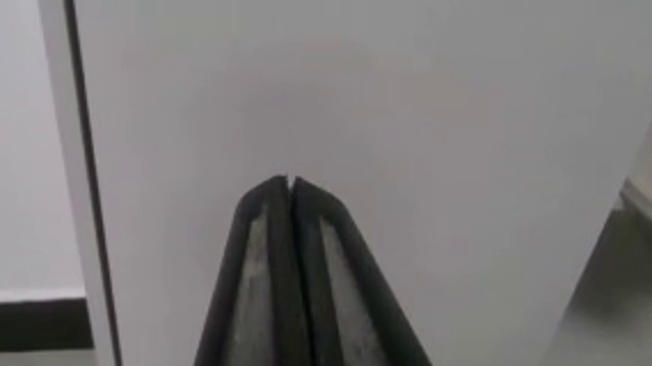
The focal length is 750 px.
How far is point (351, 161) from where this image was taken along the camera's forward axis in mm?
322

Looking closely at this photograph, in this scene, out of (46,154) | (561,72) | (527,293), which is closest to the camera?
(561,72)

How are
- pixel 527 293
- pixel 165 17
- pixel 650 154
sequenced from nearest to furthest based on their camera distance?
pixel 165 17 → pixel 527 293 → pixel 650 154

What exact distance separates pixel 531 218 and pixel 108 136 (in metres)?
0.199

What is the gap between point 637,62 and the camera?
32.0 centimetres

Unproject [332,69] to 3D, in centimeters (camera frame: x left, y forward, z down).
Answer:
(-0.2, 29.2, -4.3)

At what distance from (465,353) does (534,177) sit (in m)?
0.121

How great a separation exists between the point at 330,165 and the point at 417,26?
6.7 cm

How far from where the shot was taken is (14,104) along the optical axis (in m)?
0.583

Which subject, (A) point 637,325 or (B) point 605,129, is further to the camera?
(A) point 637,325

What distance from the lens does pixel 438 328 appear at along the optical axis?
40.1cm

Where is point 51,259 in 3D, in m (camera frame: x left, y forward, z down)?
(0.261, 0.687, 0.072)

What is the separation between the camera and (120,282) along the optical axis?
1.097 feet

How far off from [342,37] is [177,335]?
17.1 cm

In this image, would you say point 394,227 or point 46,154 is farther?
point 46,154

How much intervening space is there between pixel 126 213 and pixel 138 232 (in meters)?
0.012

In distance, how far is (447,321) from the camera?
1.314ft

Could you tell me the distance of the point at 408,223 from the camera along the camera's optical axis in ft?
1.151

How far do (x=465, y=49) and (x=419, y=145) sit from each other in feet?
0.148

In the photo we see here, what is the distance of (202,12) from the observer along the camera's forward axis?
0.266m

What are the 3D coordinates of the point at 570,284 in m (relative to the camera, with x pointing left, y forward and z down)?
(-0.123, 0.400, 0.053)

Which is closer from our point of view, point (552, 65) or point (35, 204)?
point (552, 65)

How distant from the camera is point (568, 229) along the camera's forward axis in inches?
14.71
